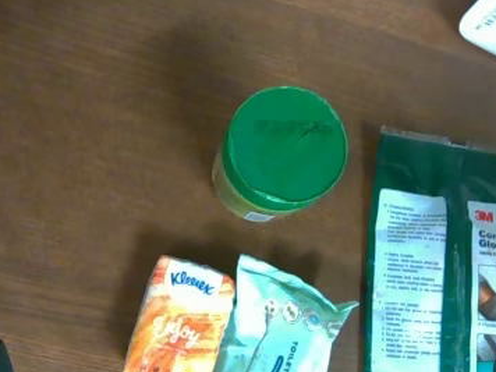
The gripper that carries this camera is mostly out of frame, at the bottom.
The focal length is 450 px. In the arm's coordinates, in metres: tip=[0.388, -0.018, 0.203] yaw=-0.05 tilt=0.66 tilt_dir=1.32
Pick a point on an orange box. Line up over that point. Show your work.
Orange box: at (188, 301)
Spot straight below the gripper: (194, 317)
Gap right in the image ≈ -0.004 m
Gap up in the image ≈ 0.009 m
Image right, in the arm's axes = (cos(yaw), sin(yaw)) = (cos(-0.05), sin(-0.05)) = (0.999, -0.050)
Image up, in the arm's axes = (-sin(yaw), cos(yaw)) = (0.050, 0.999)
Move = gap right · image right + gap up · image up = -0.004 · (0.999, -0.050) + 0.009 · (0.050, 0.999) = (-0.004, 0.009) m
Target = tip + move = (0.388, -0.018) + (-0.004, 0.009) = (0.384, -0.009) m
Length of the move = √((-0.004)² + 0.009²) = 0.010 m
Lined up to begin with (within 0.02 m)? 0.010 < 0.02, so yes
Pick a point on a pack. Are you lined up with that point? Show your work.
Pack: at (454, 216)
Spot straight below the gripper: (194, 317)
Gap right in the image ≈ 0.191 m
Gap up in the image ≈ 0.071 m
Image right, in the arm's axes = (cos(yaw), sin(yaw)) = (cos(-0.05), sin(-0.05)) = (0.999, -0.050)
Image up, in the arm's axes = (-sin(yaw), cos(yaw)) = (0.050, 0.999)
Move = gap right · image right + gap up · image up = 0.191 · (0.999, -0.050) + 0.071 · (0.050, 0.999) = (0.194, 0.061) m
Target = tip + move = (0.388, -0.018) + (0.194, 0.061) = (0.582, 0.043) m
Length of the move = √(0.194² + 0.061²) = 0.203 m
Lined up (within 0.02 m)? 0.203 ≥ 0.02, so no
